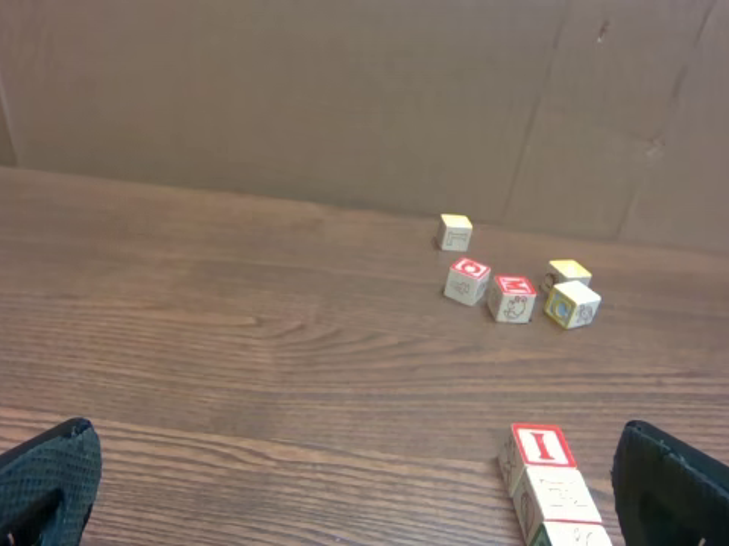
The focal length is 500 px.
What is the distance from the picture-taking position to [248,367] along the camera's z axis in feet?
1.143

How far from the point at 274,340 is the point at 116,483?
0.149 metres

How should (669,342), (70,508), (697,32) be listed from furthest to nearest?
(697,32)
(669,342)
(70,508)

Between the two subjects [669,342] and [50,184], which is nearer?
[669,342]

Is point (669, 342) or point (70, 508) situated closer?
point (70, 508)

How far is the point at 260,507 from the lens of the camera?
0.847 ft

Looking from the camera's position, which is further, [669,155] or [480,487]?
[669,155]

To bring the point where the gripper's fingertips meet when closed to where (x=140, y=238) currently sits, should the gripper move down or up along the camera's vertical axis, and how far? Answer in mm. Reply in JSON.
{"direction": "up", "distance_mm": 68}

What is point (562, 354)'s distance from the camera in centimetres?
40.9

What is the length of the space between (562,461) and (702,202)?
482mm

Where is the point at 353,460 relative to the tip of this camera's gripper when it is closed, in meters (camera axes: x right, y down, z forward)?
(-0.003, 0.077, 0.196)

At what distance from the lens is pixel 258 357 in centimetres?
35.9

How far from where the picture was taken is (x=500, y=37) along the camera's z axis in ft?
1.714

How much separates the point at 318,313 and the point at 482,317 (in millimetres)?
146

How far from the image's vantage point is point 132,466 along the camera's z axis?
0.268 meters

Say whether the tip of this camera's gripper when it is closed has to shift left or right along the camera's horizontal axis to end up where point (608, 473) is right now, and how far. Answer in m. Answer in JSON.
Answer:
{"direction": "right", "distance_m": 0.048}

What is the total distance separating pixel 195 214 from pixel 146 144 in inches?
5.69

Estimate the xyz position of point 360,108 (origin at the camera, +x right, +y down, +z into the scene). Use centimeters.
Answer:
(-0.5, -19.0, 57.1)

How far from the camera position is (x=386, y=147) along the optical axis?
23.31 inches

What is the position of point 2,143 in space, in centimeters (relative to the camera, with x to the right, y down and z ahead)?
(-48.0, -17.2, 63.5)

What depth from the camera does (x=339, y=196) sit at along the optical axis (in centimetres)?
62.8

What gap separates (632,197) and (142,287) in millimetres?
557

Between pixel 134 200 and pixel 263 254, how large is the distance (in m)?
0.191

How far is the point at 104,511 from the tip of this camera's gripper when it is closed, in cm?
21.5

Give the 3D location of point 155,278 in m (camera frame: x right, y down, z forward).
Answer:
(-0.185, 0.005, 0.432)

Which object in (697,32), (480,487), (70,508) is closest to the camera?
(70,508)

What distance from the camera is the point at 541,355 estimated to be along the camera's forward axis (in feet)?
1.325
